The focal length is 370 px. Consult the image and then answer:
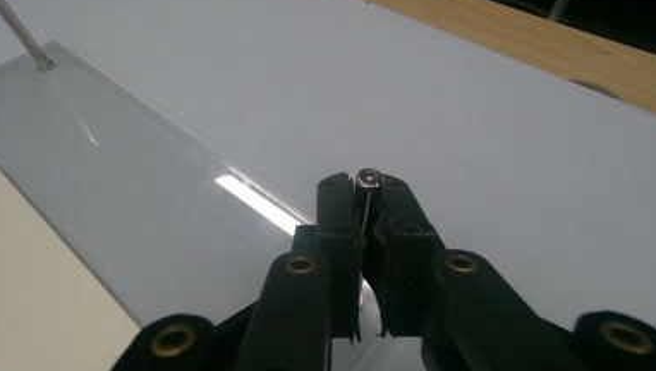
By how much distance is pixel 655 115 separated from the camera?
0.195 metres

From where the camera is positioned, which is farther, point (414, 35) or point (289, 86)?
point (414, 35)

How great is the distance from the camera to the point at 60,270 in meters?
0.139

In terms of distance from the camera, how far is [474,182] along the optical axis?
167mm

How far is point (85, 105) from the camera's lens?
19.4 centimetres

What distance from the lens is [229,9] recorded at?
0.835 feet

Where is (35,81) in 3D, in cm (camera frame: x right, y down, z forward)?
(-16.4, -5.8, 20.6)

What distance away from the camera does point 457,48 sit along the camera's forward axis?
0.749 ft

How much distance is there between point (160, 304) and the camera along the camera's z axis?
13.2 cm

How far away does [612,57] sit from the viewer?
0.844 ft

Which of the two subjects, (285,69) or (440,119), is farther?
(285,69)

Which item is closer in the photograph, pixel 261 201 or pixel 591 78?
pixel 261 201

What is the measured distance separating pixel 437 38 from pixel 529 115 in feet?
0.259

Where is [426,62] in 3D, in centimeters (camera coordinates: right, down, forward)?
(5.9, -7.3, 22.0)

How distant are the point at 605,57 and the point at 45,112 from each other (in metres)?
0.350

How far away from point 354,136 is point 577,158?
107 millimetres

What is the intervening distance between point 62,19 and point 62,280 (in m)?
0.197

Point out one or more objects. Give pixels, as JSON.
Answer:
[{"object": "thin steel pin", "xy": [368, 181]}]
